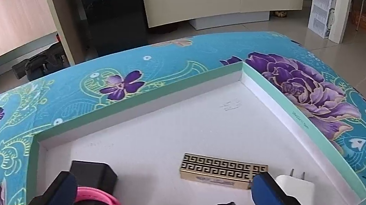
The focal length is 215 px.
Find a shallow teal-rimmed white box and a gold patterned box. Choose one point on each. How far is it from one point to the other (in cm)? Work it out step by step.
Shallow teal-rimmed white box: pixel (304, 136), depth ≈ 19.3 cm
Gold patterned box: pixel (221, 170), depth ≈ 18.0 cm
Difference across the image ≈ 10.4 cm
Depth difference = 19.3 − 18.0 = 1.3 cm
Straight-line distance = √(difference across the image² + depth difference²) = √(10.4² + 1.3²) = 10.5 cm
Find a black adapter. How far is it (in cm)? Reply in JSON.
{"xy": [94, 175], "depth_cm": 17.9}
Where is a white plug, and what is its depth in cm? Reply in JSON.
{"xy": [295, 189], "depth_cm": 14.1}
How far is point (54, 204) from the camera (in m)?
0.079
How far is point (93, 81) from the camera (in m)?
0.328
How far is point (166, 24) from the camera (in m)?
1.361
